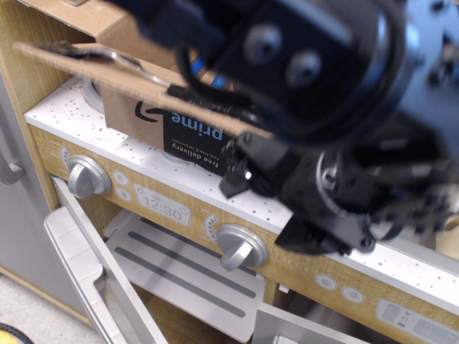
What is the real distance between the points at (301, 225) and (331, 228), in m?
0.048
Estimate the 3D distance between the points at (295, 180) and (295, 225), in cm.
8.0
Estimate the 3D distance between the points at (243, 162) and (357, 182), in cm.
8.4
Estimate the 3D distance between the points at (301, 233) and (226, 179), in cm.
6.3
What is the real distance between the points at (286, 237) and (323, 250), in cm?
4.4
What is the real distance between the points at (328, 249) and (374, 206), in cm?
7.9
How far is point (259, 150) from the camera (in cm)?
27.4
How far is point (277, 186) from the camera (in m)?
0.273
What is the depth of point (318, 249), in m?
0.296
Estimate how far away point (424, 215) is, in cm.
19.9
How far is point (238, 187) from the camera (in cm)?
29.5
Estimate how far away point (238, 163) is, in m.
0.291
